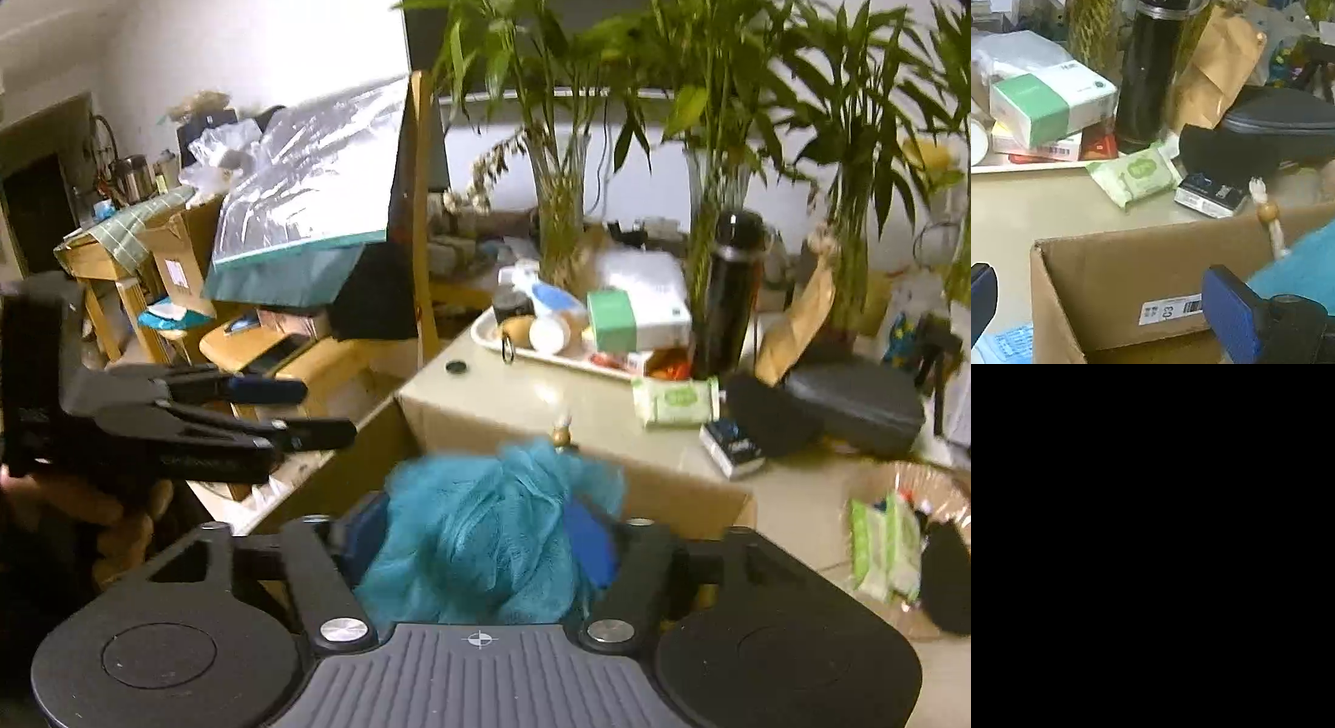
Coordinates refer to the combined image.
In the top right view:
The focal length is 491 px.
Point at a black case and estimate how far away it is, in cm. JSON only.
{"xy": [1283, 118], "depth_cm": 63.2}
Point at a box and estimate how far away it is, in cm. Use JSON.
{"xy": [1105, 276], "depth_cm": 25.0}
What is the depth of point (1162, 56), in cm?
58.8
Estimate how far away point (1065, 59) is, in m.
0.683
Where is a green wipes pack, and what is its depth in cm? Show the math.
Location: (1138, 174)
Edges: (1126, 155), (1144, 199)
Span in the image = √((1144 - 1126)² + (199 - 155)²) = 48 px
True span ≈ 5.5 cm
Distance from the camera = focal length · true span / span in the image = 491 · 5.5 / 48 = 56.3 cm
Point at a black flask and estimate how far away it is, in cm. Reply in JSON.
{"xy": [1155, 52], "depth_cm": 58.4}
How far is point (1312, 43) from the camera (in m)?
0.760
